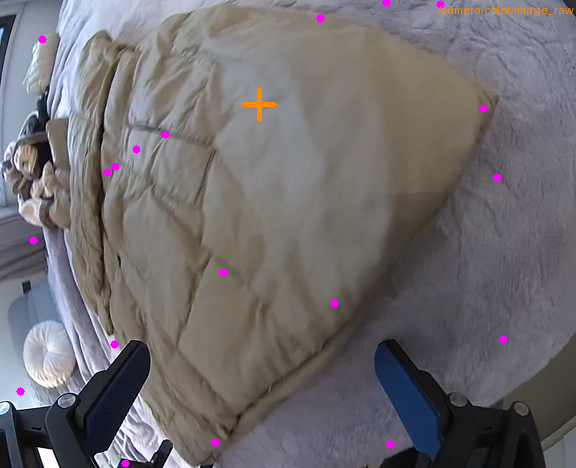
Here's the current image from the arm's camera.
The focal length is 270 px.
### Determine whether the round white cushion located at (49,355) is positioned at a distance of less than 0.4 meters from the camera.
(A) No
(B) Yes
A

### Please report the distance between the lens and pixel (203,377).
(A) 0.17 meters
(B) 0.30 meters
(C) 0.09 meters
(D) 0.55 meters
A

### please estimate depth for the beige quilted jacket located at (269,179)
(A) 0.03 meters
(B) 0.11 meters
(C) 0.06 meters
B

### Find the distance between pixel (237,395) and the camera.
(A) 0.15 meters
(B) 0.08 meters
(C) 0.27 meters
A

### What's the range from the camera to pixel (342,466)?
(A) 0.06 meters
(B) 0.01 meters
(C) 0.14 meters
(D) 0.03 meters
C

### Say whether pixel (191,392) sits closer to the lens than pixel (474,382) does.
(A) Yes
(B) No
B

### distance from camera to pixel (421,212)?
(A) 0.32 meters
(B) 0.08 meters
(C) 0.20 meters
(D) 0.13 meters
B

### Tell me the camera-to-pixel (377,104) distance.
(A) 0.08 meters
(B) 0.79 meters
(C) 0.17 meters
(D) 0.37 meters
A

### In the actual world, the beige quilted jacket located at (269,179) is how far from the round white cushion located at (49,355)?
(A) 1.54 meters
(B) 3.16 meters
A

